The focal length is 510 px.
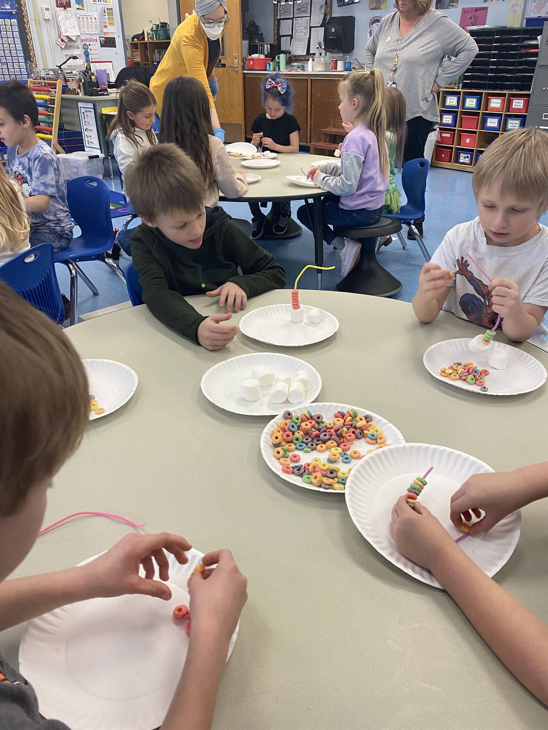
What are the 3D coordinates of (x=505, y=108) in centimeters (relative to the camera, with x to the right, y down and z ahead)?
(236, -262, 523)

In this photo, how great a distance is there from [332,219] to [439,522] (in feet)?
7.72

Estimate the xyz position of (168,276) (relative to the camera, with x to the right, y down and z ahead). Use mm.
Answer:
(-292, -244, 1420)

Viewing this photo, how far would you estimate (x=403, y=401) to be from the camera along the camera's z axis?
92cm

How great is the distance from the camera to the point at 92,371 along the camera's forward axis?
1008mm

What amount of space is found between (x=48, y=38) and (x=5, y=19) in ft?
1.63

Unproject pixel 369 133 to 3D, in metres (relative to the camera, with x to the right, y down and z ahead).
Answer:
(0.46, -1.12, 2.48)

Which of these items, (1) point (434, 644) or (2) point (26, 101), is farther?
(2) point (26, 101)

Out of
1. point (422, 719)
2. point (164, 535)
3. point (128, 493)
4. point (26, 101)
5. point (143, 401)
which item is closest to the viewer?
point (422, 719)

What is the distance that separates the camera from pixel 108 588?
1.83ft

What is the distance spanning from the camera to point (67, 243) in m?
2.56

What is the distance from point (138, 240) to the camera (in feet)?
4.66

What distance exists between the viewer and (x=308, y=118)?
654cm

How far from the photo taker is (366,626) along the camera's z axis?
0.54 m

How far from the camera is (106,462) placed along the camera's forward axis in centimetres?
78

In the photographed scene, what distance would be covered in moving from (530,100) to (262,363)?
17.6ft

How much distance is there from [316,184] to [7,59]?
5.45 m

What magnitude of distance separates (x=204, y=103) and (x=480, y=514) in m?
1.96

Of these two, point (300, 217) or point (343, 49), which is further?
point (343, 49)

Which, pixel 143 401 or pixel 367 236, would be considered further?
pixel 367 236

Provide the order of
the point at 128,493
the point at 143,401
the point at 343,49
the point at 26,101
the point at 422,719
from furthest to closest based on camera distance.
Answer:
1. the point at 343,49
2. the point at 26,101
3. the point at 143,401
4. the point at 128,493
5. the point at 422,719

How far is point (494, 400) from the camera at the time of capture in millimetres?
918

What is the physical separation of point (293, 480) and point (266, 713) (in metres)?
0.31
